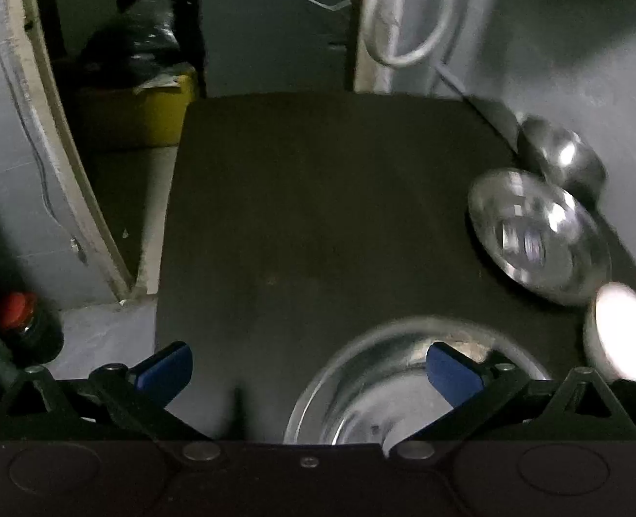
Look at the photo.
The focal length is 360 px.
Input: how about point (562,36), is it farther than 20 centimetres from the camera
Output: yes
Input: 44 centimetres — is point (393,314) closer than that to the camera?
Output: yes
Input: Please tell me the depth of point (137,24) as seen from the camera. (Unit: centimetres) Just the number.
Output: 122.8
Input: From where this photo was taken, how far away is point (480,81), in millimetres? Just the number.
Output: 545
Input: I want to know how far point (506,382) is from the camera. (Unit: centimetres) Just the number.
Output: 8.7
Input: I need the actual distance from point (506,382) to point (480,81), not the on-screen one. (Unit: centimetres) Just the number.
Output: 62.3
